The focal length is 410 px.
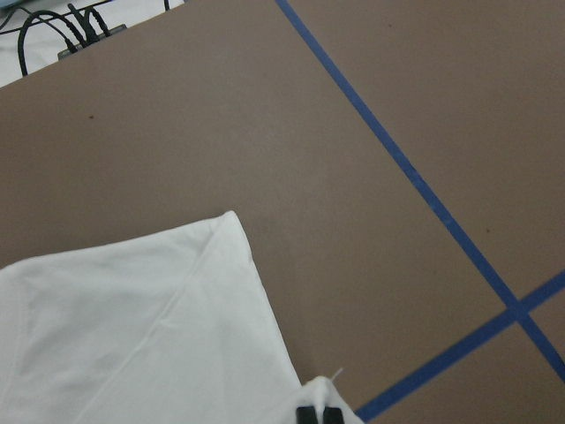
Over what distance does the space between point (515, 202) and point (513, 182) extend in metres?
0.018

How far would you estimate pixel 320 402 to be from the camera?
0.158 meters

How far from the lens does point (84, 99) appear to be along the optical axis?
381 millimetres

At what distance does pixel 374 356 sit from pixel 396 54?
0.896ft

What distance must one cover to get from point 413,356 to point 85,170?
0.304 metres

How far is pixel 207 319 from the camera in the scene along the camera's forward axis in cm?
29.7

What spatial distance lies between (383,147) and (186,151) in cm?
17.0

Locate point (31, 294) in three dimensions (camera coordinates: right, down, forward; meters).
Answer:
(-0.193, 0.064, 0.312)

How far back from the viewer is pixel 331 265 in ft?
1.026

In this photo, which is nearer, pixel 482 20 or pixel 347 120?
pixel 347 120

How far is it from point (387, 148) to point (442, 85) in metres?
0.085

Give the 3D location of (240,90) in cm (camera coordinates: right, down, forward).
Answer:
(-4.0, -11.1, 37.9)

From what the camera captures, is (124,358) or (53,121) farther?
(53,121)

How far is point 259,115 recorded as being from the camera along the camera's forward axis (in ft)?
1.206

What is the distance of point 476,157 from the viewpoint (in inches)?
13.46

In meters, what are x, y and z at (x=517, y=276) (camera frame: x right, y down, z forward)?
(0.174, 0.049, 0.304)

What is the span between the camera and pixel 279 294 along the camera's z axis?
1.004 ft

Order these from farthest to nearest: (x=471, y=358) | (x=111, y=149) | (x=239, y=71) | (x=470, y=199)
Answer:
(x=239, y=71), (x=111, y=149), (x=470, y=199), (x=471, y=358)

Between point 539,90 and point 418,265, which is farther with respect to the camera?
point 539,90

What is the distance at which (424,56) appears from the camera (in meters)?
0.384

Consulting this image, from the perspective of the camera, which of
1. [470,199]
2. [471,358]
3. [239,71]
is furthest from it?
[239,71]

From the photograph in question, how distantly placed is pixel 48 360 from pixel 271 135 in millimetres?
244

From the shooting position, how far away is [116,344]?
0.295 m
